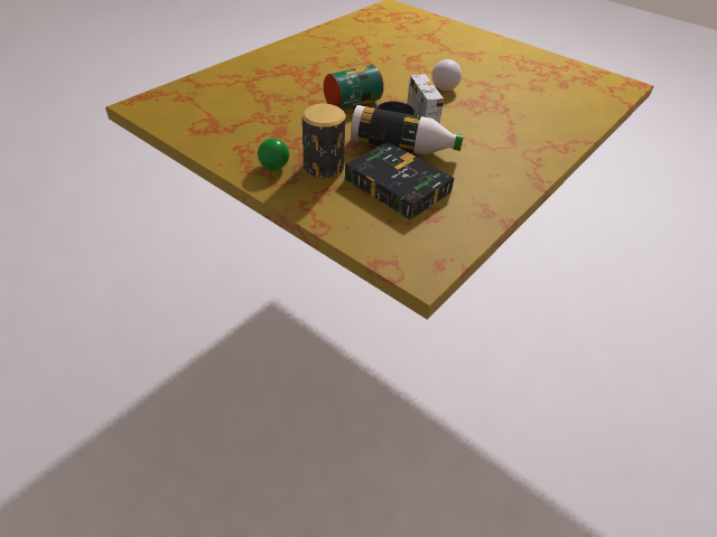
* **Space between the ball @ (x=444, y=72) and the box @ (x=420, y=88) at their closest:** 8 cm
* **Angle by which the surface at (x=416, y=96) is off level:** 89°
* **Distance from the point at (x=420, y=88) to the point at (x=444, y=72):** 16 cm
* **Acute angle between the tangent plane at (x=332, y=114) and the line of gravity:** 90°
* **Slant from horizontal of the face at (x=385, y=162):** 0°
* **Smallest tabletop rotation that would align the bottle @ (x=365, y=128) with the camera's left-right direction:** 16°
